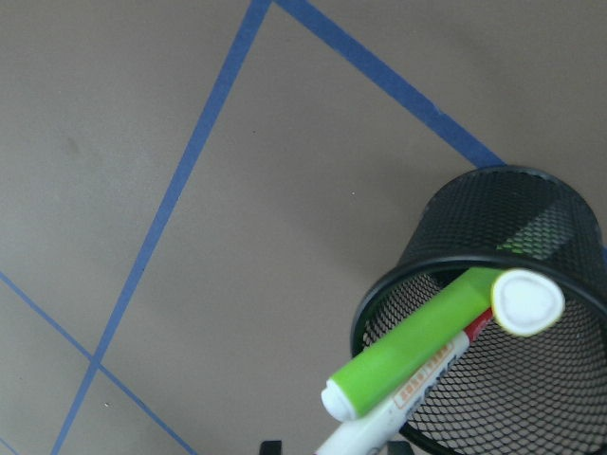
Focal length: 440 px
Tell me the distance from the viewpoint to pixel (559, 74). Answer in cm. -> 17.8 centimeters
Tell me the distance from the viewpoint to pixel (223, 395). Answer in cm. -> 37.7 centimeters
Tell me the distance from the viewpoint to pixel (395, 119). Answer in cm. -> 21.5 centimeters
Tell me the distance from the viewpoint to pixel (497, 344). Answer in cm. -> 21.2 centimeters
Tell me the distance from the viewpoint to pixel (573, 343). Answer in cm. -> 18.9 centimeters
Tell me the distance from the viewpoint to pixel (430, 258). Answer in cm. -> 13.6 centimeters
